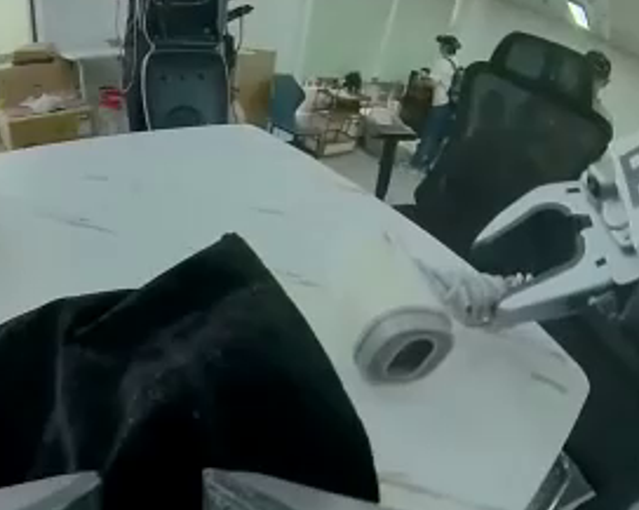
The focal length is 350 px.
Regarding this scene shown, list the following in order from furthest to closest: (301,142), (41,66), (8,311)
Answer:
(301,142), (41,66), (8,311)

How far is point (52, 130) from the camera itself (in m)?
1.458

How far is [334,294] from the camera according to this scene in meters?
0.354

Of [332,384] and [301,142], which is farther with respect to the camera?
[301,142]

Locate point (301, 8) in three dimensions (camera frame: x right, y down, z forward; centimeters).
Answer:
(1.2, -230.0, 319.9)

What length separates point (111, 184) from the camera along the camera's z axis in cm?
39.9

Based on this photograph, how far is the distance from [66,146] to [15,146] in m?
1.464

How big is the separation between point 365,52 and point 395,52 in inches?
27.26

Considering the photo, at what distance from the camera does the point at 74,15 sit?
178.9cm

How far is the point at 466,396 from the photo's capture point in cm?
30.5

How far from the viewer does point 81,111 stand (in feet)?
5.039

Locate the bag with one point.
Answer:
(1, 398)

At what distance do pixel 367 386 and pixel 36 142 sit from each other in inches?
77.72

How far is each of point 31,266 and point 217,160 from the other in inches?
13.69

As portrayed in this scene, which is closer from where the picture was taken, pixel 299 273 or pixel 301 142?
pixel 299 273

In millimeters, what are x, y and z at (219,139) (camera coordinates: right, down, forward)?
(-166, -211, 623)

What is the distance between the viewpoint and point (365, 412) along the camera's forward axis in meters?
0.255

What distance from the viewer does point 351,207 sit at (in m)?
0.526
